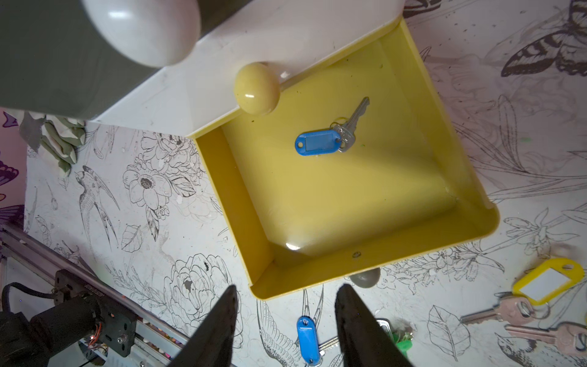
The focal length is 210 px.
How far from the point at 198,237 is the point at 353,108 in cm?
24.9

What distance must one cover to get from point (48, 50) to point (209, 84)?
0.065 meters

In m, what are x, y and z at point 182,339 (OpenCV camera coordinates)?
(-0.157, 0.221, 0.306)

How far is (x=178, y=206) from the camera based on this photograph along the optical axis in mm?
294

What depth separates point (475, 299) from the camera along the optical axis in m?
0.187

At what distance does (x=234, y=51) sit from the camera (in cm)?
10.7

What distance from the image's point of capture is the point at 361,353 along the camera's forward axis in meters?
0.067

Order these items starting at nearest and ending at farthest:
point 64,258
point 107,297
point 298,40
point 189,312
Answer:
point 298,40 → point 189,312 → point 107,297 → point 64,258

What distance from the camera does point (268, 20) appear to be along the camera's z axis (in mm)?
95

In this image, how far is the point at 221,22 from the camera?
0.087m

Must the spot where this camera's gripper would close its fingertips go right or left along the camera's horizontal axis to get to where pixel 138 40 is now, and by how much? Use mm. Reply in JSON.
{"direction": "left", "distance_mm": 41}

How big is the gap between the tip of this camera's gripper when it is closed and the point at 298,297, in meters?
0.168

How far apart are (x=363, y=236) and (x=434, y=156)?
9.6 centimetres

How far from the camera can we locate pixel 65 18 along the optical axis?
6.4 centimetres

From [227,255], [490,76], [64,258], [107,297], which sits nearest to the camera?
[490,76]

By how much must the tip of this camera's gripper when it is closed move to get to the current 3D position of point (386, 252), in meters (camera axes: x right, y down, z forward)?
(0.081, 0.005, 0.076)

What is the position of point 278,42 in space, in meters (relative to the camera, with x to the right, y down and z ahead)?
(-0.005, -0.069, 0.111)

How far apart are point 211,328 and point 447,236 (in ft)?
0.549

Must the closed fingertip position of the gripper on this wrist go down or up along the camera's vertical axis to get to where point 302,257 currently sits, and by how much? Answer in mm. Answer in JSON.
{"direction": "down", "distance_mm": 32}

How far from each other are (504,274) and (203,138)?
30.0 centimetres

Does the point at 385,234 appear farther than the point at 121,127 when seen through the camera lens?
No

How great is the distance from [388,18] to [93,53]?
0.499 ft

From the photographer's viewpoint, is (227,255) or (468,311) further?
(227,255)

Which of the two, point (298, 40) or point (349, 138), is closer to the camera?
point (298, 40)

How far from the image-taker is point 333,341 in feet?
0.763

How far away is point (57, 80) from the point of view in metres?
0.085

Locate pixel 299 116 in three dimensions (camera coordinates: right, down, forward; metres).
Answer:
(0.012, -0.064, 0.223)
